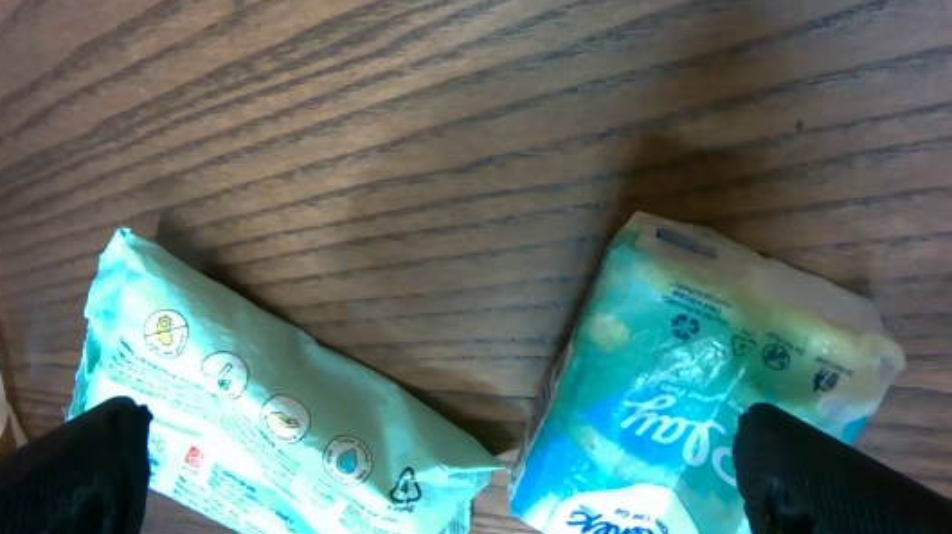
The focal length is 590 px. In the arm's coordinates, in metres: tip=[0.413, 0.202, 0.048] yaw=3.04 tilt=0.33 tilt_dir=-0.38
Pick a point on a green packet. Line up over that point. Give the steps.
Green packet: at (301, 450)
Spot straight below the gripper: (525, 290)
Offset right in the image ≈ -0.050 m
Offset up in the image ≈ -0.039 m
Image right, in the arm's axes = (cos(yaw), sin(yaw)) = (cos(3.04), sin(3.04)) = (-0.995, 0.101)
Image up, in the arm's axes = (-sin(yaw), cos(yaw)) = (-0.101, -0.995)
Move = offset right × image right + offset up × image up = -0.050 × (-0.995, 0.101) + (-0.039) × (-0.101, -0.995) = (0.054, 0.034) m
Goal = tip + move = (0.413, 0.202) + (0.054, 0.034) = (0.467, 0.236) m
Distance to move = √(0.054² + 0.034²) = 0.064 m
Lined up before moving (within 0.02 m)? 0.064 ≥ 0.02, so no
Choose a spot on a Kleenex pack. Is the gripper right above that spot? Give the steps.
Kleenex pack: at (717, 329)
Spot straight below the gripper: (525, 290)
Offset right in the image ≈ 0.039 m
Offset up in the image ≈ 0.012 m, ignoring height (the point only appears below the landing spot because of the viewpoint)
Image right, in the arm's axes = (cos(yaw), sin(yaw)) = (cos(3.04), sin(3.04)) = (-0.995, 0.101)
Image up, in the arm's axes = (-sin(yaw), cos(yaw)) = (-0.101, -0.995)
Move = offset right × image right + offset up × image up = 0.039 × (-0.995, 0.101) + 0.012 × (-0.101, -0.995) = (-0.040, -0.008) m
Goal = tip + move = (0.413, 0.202) + (-0.040, -0.008) = (0.373, 0.194) m
Distance to move = √((-0.040)² + (-0.008)²) = 0.041 m
Lined up (within 0.02 m)? 0.041 ≥ 0.02, so no
